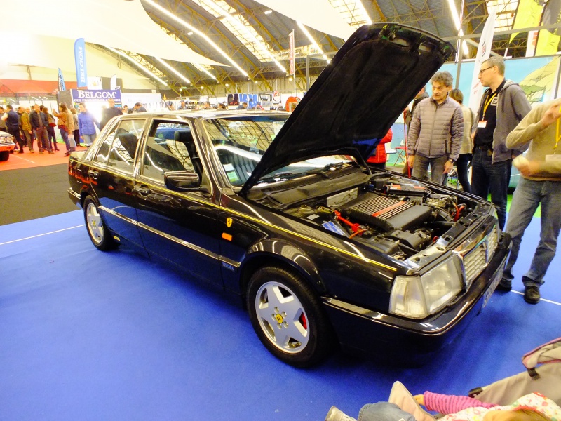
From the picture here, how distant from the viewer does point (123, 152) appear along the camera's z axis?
312 centimetres

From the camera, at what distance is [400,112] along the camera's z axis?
294cm

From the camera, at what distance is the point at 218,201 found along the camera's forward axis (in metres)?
2.16

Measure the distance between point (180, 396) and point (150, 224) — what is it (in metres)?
1.39

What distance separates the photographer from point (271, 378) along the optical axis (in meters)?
1.98

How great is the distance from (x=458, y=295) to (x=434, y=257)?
0.84 ft

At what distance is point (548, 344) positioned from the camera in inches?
53.8

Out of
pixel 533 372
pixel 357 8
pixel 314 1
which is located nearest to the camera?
pixel 533 372

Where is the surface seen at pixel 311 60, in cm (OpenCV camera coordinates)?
(240, -1178, 2605)

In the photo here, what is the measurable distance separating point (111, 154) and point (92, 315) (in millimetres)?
1551

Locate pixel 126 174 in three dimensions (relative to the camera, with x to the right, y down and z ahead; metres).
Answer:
(-1.37, -0.32, 2.95)

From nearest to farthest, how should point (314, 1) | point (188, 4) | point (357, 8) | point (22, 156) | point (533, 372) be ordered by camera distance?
point (533, 372)
point (314, 1)
point (22, 156)
point (357, 8)
point (188, 4)

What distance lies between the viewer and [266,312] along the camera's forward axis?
207 centimetres

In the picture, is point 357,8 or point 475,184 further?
point 357,8

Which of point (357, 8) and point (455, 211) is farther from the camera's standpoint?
point (357, 8)

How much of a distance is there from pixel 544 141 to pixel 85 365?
134 inches

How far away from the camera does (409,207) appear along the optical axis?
239 centimetres

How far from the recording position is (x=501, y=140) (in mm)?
2914

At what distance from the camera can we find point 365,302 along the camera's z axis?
1.63 m

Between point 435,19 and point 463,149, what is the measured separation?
681 inches

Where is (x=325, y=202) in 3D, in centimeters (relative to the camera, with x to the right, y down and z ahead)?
(31, -6, 232)

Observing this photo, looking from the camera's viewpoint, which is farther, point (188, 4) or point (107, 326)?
point (188, 4)

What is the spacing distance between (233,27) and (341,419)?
89.4ft
